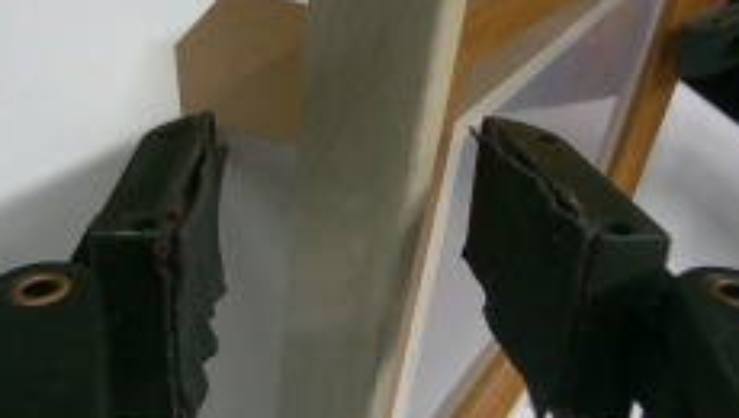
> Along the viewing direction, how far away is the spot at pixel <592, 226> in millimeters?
Roughly 79mm.
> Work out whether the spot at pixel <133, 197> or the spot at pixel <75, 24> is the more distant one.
The spot at pixel <75, 24>.
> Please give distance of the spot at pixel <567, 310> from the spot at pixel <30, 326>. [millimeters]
Roughly 56mm.
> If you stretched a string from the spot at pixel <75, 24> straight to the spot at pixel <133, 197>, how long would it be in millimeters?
Roughly 259mm.
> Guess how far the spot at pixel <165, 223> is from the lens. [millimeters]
Roughly 75mm.
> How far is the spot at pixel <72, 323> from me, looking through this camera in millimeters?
Roughly 62mm.
